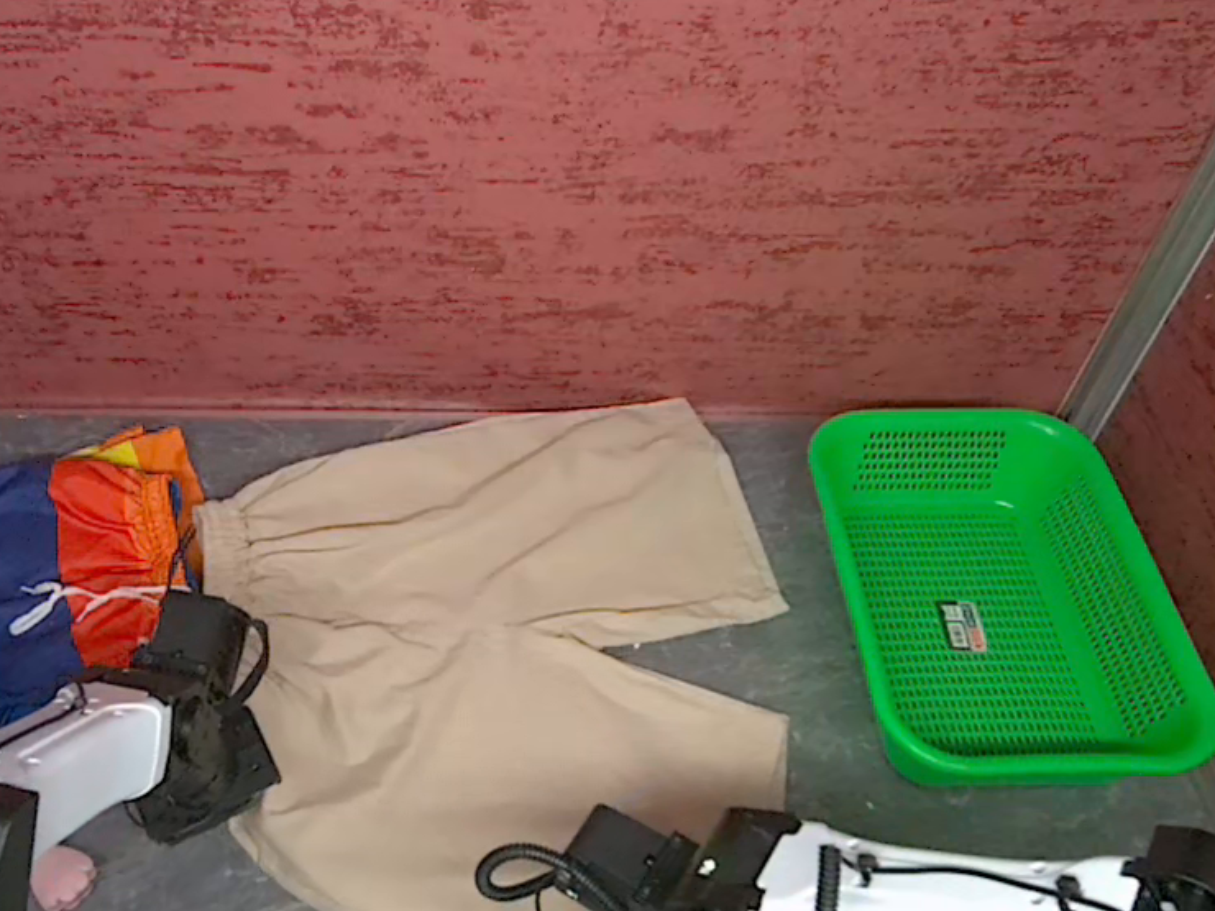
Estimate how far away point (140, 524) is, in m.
1.08
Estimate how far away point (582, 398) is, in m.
1.25
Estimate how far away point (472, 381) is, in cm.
124.5
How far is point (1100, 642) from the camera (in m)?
1.04
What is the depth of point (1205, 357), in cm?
109.2
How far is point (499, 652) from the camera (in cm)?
103.9
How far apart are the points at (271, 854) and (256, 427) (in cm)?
48.4
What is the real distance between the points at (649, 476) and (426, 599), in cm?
26.8
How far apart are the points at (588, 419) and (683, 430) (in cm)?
9.9
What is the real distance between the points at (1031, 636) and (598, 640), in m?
0.39
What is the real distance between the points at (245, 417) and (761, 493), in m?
0.54
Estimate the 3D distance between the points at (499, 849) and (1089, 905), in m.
0.33
